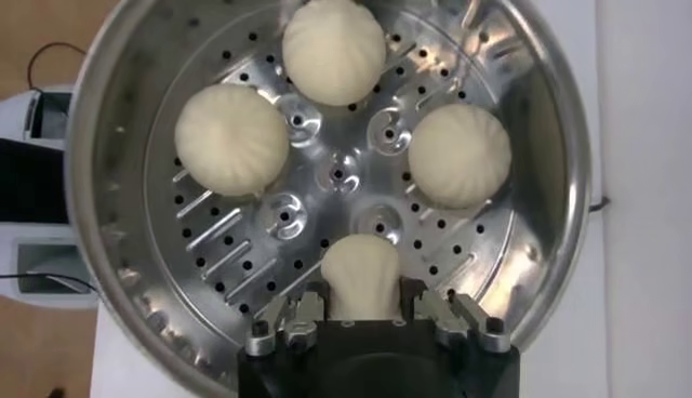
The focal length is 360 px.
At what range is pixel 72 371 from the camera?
1.021m

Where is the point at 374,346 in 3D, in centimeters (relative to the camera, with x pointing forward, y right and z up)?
(14.7, 1.1, -5.8)

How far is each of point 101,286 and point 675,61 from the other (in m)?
0.534

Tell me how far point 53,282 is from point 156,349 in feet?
2.993

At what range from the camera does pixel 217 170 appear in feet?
0.733

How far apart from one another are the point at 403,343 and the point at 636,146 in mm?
415

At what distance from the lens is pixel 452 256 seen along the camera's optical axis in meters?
0.270

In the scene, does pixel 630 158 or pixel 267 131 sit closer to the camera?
pixel 267 131

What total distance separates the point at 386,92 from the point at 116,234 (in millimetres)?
208

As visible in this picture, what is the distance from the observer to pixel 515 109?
0.814 feet

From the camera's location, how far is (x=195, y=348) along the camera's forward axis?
214 mm

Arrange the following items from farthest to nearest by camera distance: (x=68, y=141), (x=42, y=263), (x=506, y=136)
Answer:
1. (x=42, y=263)
2. (x=506, y=136)
3. (x=68, y=141)

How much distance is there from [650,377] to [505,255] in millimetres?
270

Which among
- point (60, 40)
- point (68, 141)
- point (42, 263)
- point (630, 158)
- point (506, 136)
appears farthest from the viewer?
point (60, 40)

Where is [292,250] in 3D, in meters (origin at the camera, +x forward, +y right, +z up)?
(0.264, -0.042, -0.033)

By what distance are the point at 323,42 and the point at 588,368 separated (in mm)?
451

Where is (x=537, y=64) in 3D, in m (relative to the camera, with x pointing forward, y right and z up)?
(0.227, 0.121, 0.091)

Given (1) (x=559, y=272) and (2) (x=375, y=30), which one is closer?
(1) (x=559, y=272)

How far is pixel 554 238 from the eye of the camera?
21.2cm

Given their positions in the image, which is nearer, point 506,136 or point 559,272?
point 559,272

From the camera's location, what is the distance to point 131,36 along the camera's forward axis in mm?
203

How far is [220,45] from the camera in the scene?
26.9 centimetres

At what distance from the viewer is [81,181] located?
0.189 m
